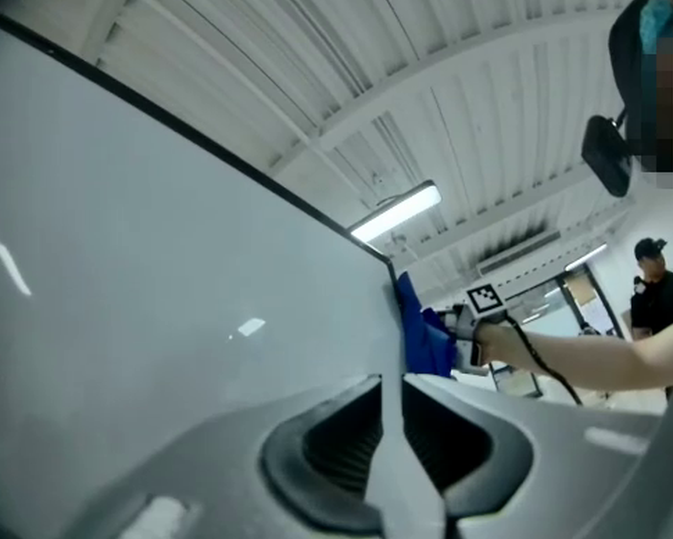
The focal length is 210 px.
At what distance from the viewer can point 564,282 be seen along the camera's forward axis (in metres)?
2.774

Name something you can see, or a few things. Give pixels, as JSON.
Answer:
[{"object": "cloth", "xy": [421, 332]}]

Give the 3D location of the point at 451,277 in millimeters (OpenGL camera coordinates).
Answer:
(1830, -116, -3069)

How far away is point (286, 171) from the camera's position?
1421mm

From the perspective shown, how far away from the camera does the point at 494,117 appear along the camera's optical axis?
100.4cm

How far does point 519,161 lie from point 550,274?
3163 millimetres

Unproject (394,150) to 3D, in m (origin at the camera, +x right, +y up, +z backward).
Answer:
(0.379, 0.841, -1.348)

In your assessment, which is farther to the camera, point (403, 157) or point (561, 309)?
point (561, 309)

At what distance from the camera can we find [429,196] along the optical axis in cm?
106.9

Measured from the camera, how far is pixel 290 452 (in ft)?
0.191

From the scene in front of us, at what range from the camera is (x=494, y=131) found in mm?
1094

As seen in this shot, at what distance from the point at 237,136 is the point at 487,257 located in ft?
10.749

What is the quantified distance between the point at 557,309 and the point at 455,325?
497.9cm

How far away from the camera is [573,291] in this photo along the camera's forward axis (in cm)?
258.3

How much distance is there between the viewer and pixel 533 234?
2.101m

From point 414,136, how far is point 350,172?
1.697 feet

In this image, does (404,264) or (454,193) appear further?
(404,264)

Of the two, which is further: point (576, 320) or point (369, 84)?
point (576, 320)
